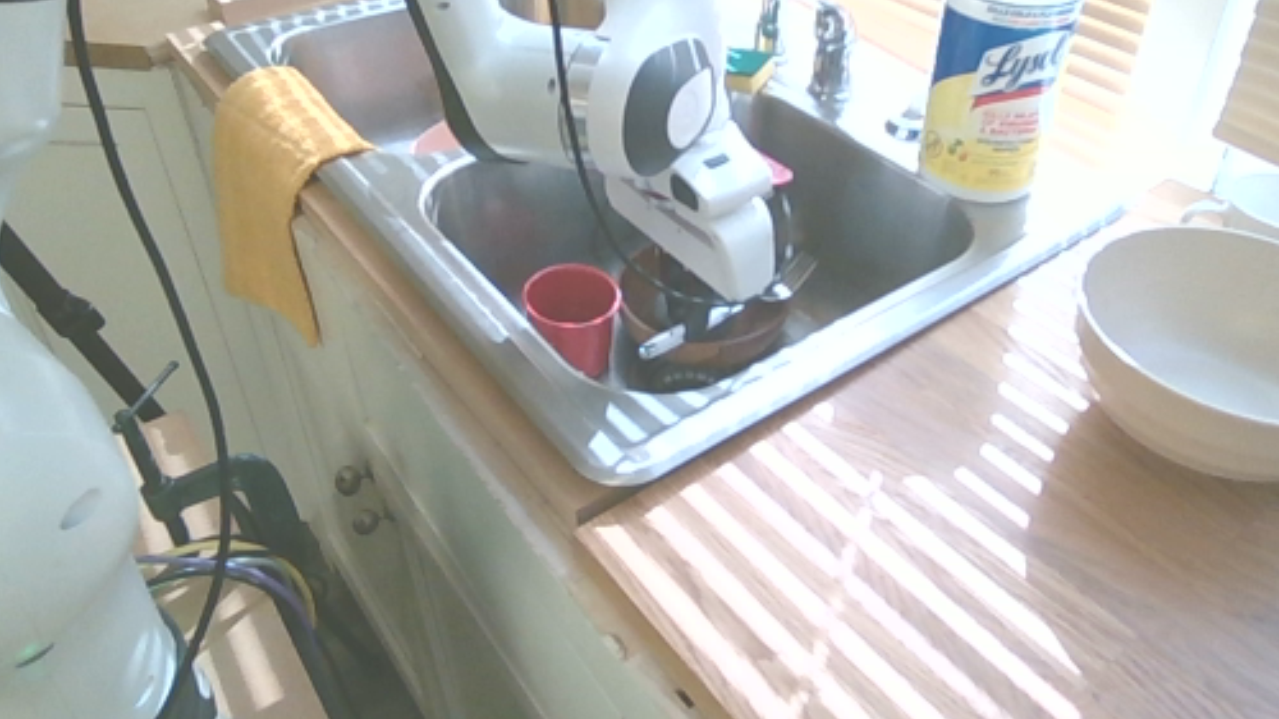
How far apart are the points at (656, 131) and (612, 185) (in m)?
0.246
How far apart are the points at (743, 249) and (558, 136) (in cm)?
17.1
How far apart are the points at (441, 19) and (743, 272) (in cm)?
28.5
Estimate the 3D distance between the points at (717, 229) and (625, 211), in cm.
16.2
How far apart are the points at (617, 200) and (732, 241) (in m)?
0.176
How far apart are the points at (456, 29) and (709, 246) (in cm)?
25.5
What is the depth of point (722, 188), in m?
0.731
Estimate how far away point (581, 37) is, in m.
0.666
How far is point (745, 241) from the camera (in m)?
0.746
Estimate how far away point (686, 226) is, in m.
0.795
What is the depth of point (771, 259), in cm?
76.5
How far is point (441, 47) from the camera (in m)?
0.642
